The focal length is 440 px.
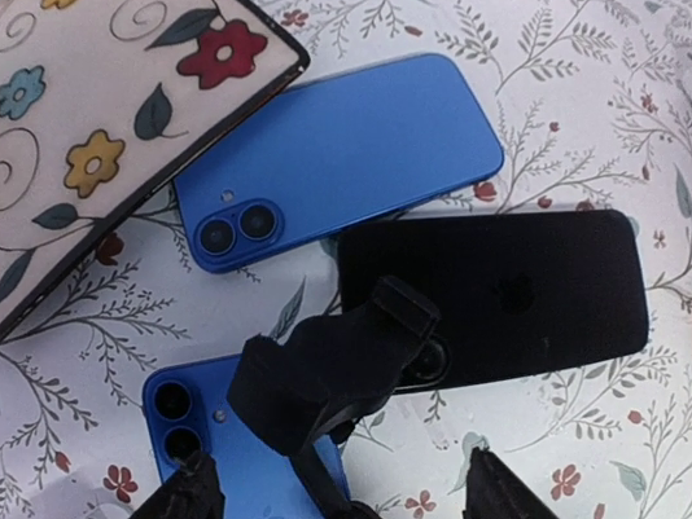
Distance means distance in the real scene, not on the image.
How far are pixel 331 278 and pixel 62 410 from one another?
13.7cm

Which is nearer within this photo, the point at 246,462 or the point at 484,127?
the point at 246,462

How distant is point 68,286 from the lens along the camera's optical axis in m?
0.18

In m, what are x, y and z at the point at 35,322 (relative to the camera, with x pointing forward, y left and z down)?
(0.172, 0.146, 0.031)

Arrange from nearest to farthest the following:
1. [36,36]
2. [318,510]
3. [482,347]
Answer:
[318,510]
[482,347]
[36,36]

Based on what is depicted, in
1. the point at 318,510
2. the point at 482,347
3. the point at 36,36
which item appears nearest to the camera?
the point at 318,510

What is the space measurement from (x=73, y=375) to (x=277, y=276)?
0.10 meters

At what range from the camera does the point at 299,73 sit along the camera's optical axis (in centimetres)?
18.4

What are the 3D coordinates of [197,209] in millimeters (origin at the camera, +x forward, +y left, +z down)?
(180, 63, -21)

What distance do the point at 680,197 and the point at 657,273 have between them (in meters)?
0.05

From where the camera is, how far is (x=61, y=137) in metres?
0.18

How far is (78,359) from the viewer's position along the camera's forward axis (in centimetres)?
17.0

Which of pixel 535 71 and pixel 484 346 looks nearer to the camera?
pixel 484 346

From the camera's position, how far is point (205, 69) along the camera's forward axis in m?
0.19

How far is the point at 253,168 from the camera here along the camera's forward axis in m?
0.18

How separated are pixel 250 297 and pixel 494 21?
0.20 metres

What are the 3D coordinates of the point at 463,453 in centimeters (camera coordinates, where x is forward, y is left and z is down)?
(17.0, -4.9, 8.2)

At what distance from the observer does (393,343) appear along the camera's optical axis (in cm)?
12.7

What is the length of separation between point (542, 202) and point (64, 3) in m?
0.30

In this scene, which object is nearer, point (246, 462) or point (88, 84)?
point (246, 462)

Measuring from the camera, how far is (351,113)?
193mm

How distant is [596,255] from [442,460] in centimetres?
11.6

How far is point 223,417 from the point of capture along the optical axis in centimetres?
15.3
